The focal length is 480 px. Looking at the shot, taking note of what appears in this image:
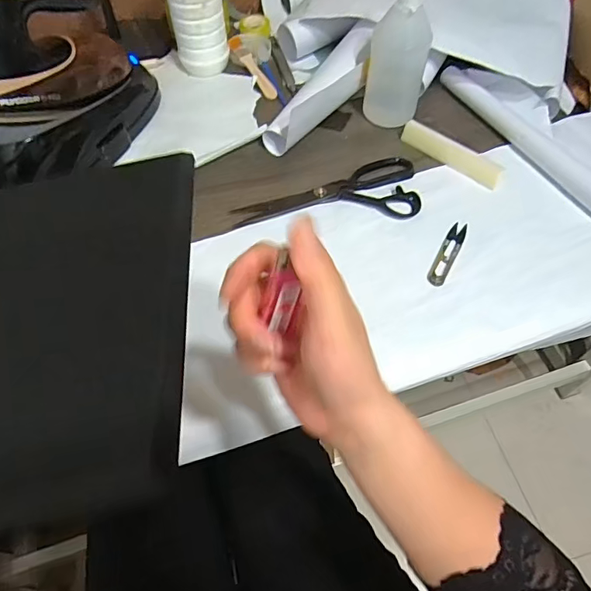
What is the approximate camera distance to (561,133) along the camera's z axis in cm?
65.9

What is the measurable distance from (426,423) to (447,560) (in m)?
0.931

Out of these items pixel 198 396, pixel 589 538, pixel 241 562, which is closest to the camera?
pixel 198 396

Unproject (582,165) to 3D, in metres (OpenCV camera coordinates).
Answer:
(0.374, -0.169, 0.624)

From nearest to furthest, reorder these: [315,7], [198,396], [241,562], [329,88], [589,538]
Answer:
[198,396]
[241,562]
[329,88]
[315,7]
[589,538]

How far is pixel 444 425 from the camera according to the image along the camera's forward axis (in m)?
1.194

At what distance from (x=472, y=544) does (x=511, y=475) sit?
954 millimetres

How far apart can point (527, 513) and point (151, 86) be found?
115.6cm

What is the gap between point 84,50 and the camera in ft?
2.166

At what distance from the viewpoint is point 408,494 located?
0.291m

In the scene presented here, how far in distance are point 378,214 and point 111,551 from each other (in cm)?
47.9

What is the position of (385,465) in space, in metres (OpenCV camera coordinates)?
(0.054, 0.102, 0.287)

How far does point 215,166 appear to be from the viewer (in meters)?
0.642

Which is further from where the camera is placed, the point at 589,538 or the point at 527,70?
the point at 589,538

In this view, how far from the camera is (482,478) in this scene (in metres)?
1.135

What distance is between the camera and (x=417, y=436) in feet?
0.943

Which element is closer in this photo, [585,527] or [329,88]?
[329,88]

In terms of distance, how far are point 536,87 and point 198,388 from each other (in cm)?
60.9

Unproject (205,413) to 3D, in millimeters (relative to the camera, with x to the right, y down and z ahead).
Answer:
(-89, 116, 470)

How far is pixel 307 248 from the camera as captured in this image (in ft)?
0.758

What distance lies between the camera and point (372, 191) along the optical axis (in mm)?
619

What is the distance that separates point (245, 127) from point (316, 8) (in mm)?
221

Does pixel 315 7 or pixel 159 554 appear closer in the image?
pixel 159 554
